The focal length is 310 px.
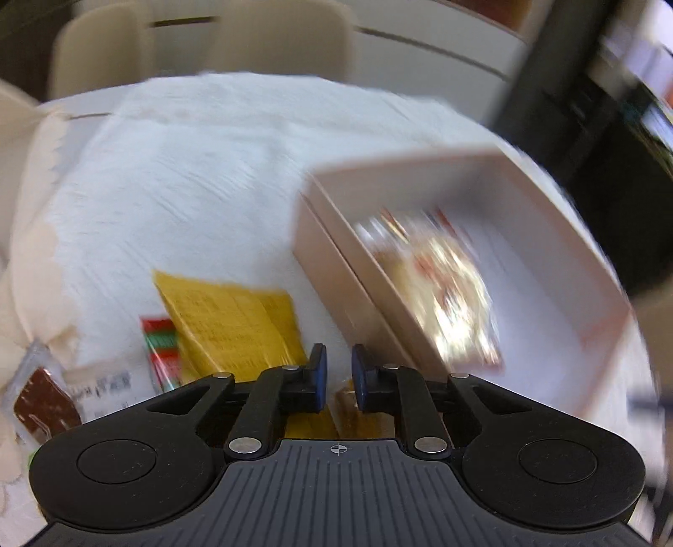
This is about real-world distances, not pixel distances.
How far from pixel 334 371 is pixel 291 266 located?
0.077 meters

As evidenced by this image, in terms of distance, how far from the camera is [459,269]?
0.641 ft

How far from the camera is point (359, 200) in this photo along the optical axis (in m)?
0.209

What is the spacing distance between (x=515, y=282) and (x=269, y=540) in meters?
0.270

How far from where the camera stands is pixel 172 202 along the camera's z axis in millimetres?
222

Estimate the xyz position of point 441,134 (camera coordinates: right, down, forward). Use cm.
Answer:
(14.0, -19.2, 37.6)

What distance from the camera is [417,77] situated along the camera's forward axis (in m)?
0.985

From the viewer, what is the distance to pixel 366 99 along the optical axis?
15.39 inches

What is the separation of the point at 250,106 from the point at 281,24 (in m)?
0.531

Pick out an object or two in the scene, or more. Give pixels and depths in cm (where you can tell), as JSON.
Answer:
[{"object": "brown snack", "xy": [44, 404]}, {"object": "red-and-green wrapper", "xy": [162, 349]}, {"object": "box", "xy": [337, 269], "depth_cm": 17.0}]

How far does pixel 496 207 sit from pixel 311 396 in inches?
9.83

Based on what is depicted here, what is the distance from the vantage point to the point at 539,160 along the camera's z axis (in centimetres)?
167.7

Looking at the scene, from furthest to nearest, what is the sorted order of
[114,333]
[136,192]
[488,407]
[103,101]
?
[103,101], [136,192], [114,333], [488,407]

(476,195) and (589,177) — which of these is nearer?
(476,195)

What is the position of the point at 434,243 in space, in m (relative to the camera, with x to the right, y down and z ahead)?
(0.063, -0.022, 0.198)

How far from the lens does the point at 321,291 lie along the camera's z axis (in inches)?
7.68

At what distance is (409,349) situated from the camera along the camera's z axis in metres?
0.129

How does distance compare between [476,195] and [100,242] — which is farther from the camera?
[476,195]
